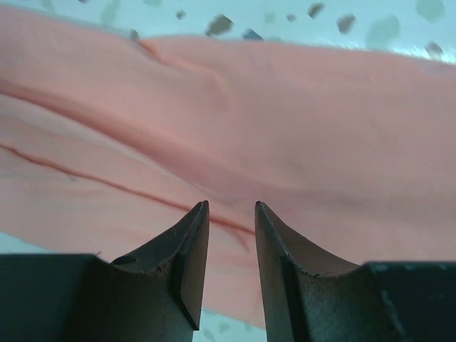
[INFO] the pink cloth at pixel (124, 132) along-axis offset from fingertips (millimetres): 92
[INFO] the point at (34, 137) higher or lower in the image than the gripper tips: higher
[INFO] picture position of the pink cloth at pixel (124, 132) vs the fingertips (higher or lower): higher
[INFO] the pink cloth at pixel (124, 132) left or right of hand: left
